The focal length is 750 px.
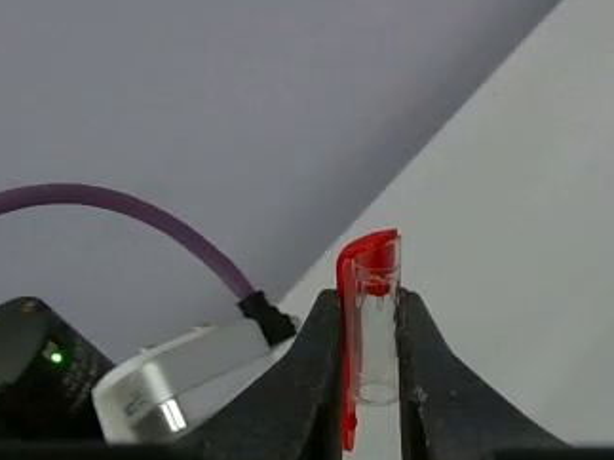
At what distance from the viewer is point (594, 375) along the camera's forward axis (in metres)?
0.51

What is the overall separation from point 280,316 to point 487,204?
472 millimetres

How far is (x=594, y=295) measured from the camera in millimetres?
546

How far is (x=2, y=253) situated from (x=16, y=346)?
47.7 centimetres

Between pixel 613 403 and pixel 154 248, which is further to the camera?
pixel 154 248

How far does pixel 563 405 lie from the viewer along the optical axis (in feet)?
1.66

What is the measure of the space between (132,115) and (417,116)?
32.3 cm

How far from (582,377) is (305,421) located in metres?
0.47

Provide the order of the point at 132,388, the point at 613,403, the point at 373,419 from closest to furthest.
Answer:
the point at 132,388
the point at 613,403
the point at 373,419

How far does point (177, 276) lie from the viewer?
814 millimetres

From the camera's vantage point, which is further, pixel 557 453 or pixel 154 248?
pixel 154 248

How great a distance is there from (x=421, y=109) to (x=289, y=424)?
802 mm

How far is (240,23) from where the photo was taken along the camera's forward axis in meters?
0.74

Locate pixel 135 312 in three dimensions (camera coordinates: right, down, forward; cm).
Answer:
(-17.8, 8.7, 81.0)

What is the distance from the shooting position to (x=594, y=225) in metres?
0.59

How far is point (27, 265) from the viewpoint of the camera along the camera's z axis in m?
0.75

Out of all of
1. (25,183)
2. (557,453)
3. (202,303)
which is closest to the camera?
(557,453)

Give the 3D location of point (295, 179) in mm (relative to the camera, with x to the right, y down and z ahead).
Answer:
(-11, -56, 827)

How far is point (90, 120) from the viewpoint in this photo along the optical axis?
722 mm

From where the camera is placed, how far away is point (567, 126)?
2.238ft

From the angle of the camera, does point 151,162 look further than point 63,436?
Yes

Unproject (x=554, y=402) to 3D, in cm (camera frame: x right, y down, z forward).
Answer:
(17.5, 12.2, 51.4)

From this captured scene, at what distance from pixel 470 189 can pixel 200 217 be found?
28.4cm
